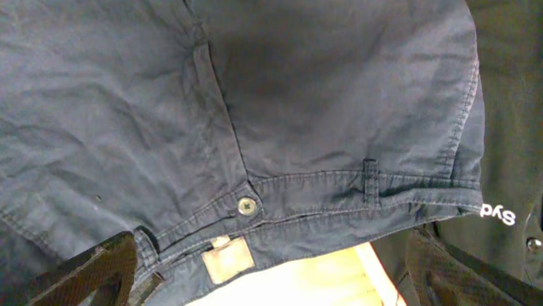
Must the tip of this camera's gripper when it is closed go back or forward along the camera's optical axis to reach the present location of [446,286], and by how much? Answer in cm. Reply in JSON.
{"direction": "back", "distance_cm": 2.2}

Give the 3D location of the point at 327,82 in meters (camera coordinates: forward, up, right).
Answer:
(0.271, 0.069, 0.057)

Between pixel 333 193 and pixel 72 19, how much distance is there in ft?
0.99

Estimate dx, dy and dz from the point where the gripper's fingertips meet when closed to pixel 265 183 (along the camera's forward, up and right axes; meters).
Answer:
(0.168, 0.005, -0.004)

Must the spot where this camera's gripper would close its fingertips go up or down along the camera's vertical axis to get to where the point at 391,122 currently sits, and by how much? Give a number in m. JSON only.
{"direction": "up", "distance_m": 0.062}

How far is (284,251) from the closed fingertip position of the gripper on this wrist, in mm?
176

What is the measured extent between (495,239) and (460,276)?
0.743 ft

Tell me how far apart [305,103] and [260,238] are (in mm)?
136

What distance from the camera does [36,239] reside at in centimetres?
24.7

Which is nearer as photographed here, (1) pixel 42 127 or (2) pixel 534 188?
(2) pixel 534 188

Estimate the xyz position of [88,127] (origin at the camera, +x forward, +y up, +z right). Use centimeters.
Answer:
(25.6, 2.2, -16.9)

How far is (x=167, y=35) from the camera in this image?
267 millimetres

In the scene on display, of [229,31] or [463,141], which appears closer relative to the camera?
[463,141]

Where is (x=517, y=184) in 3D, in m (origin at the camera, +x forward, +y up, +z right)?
(0.234, -0.028, 0.213)

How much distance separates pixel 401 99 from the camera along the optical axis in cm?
25.2

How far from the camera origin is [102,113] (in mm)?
258

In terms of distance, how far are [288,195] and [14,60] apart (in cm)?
28.7

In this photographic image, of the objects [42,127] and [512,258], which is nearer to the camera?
[512,258]

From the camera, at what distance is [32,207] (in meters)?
0.25

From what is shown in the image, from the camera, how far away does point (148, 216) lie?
0.835 ft

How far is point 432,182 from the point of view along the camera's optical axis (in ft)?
0.81

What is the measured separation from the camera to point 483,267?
0.221ft

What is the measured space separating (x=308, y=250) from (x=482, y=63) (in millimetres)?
234

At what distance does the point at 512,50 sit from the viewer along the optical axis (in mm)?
247

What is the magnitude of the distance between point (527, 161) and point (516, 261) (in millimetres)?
86
